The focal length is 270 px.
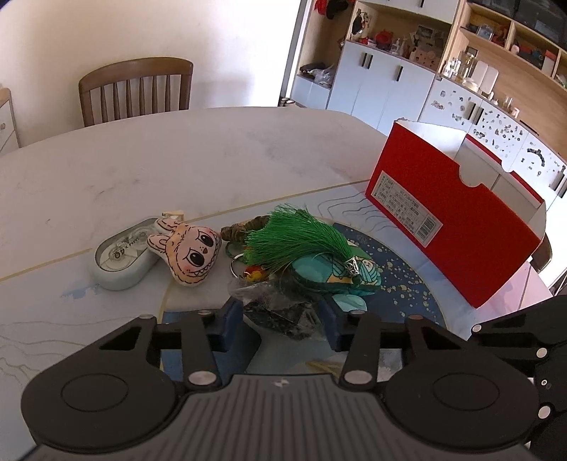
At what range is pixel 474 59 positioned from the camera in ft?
4.307

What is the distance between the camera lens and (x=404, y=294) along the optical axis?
0.748 feet

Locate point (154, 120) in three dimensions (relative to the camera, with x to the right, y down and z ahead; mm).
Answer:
(-216, -198, 387)

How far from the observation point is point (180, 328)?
89 mm

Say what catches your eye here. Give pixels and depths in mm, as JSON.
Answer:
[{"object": "green tassel", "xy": [298, 238], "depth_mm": 181}, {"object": "teal pouch", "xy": [333, 277], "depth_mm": 167}, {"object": "open red box", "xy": [453, 220], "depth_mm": 234}, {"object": "grey tape dispenser", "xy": [120, 259], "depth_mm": 177}, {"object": "wooden chair", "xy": [135, 88], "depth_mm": 793}, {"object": "rabbit-face charm", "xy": [191, 251], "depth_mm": 184}]

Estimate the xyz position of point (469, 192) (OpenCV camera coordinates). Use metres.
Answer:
(0.185, -0.043, 0.210)

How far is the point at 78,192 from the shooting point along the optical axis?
0.775ft

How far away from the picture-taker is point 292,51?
8.128ft

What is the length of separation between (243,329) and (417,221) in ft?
0.729

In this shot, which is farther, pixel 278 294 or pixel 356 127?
pixel 356 127

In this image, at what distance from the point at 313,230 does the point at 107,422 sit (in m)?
0.165

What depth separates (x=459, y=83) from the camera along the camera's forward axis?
138.7cm

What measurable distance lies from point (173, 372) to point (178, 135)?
1.091ft

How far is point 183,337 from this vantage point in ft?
0.267

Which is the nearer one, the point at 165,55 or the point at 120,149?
the point at 120,149

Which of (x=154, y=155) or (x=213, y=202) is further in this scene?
(x=154, y=155)

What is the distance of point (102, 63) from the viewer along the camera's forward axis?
668 millimetres

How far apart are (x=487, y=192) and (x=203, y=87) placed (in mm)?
1156
